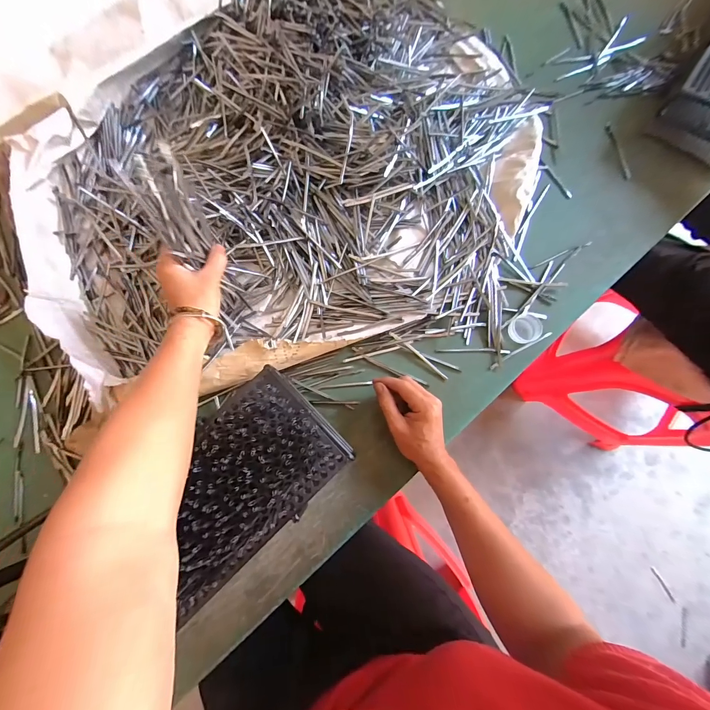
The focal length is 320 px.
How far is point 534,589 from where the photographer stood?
0.317 meters

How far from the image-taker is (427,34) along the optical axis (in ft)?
1.841

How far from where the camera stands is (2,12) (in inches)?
21.91

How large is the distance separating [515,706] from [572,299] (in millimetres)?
456

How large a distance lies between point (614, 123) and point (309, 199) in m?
0.529

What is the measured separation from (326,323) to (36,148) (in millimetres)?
475

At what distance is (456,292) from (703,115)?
0.478 meters

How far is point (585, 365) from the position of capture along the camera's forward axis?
787 millimetres

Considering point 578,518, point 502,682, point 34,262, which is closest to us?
point 502,682

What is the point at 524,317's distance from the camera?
1.528ft

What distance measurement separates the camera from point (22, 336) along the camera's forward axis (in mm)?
466

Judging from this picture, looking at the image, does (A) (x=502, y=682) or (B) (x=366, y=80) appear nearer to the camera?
(A) (x=502, y=682)

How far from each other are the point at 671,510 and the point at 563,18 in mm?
1361

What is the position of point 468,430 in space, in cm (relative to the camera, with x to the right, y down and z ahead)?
(37.7, 25.0, 105.4)

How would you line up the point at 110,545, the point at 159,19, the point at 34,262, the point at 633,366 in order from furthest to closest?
the point at 633,366
the point at 159,19
the point at 34,262
the point at 110,545

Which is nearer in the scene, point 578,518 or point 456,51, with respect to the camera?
point 456,51

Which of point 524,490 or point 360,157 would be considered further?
point 524,490

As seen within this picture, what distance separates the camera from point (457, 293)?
467 mm

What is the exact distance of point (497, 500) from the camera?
1005 mm

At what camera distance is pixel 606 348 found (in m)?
0.718

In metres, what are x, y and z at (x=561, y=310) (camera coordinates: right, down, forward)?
(0.302, -0.064, 0.468)

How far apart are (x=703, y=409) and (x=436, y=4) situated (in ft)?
3.033

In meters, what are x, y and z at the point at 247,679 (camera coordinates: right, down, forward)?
(-0.154, 0.466, 0.458)
